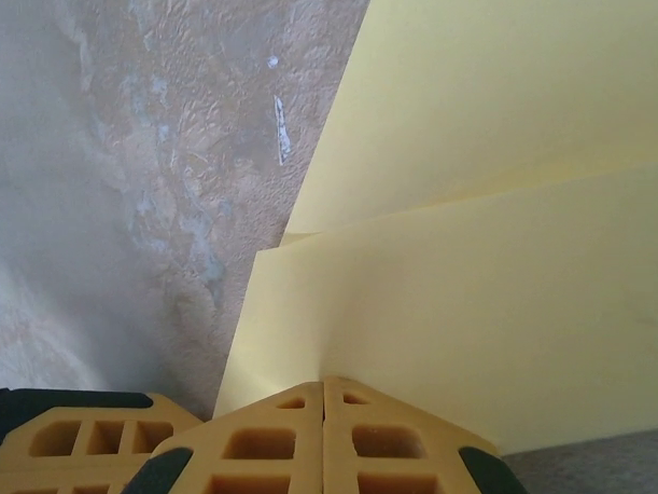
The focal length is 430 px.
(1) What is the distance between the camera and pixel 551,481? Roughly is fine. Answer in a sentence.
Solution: The camera is separated from pixel 551,481 by 7 cm.
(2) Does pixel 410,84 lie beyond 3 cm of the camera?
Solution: yes
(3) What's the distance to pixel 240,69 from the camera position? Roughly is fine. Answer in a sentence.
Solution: Relative to the camera, pixel 240,69 sits at a depth of 8 cm.
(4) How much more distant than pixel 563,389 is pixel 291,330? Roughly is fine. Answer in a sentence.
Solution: The difference in camera distance, pixel 291,330 minus pixel 563,389, is 3 cm.
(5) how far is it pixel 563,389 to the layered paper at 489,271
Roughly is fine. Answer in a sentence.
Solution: The distance of pixel 563,389 from the layered paper at 489,271 is about 2 cm.
